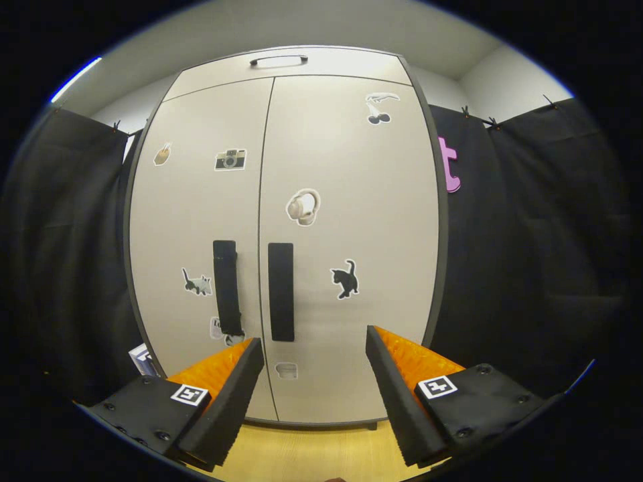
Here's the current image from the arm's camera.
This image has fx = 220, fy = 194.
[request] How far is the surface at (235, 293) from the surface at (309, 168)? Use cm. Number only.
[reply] 22.0
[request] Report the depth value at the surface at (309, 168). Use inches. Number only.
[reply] 11.3
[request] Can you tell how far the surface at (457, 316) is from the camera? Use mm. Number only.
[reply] 807
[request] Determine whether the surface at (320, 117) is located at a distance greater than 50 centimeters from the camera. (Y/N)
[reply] N
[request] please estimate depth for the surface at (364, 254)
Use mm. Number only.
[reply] 293
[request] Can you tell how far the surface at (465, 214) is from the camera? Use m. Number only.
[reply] 0.813
